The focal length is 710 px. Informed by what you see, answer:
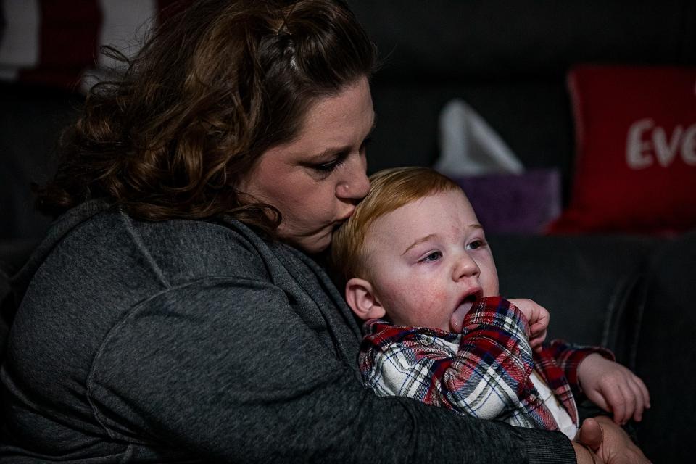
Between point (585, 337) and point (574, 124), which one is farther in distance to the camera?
point (574, 124)

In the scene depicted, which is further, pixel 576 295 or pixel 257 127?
pixel 576 295

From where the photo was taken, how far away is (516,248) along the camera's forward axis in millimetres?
1693

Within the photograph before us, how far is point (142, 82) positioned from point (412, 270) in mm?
531

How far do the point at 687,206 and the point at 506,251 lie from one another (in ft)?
3.11

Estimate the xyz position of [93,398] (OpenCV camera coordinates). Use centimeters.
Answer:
(-34, 22, 93)

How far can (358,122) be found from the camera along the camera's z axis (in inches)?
43.4

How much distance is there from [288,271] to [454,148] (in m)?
1.44

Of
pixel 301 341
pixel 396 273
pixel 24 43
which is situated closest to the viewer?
pixel 301 341

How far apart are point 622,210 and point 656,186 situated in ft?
0.43

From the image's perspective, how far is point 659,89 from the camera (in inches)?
93.5

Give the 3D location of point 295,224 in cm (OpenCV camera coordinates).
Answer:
(-9, -1, 117)

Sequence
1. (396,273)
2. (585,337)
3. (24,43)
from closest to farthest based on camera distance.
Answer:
(396,273) < (585,337) < (24,43)

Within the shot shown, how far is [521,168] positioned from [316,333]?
159cm

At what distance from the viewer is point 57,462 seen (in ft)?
3.43

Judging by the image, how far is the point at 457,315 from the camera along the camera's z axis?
117 centimetres

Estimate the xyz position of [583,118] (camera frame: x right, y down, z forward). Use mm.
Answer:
(810, -391, 2430)

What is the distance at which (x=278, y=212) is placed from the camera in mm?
1114

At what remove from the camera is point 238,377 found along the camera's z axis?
2.90 feet

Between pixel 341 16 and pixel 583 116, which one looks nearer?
pixel 341 16

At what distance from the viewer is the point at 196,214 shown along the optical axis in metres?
1.03

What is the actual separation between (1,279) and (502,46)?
6.05 ft

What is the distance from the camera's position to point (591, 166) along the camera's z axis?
7.75 ft
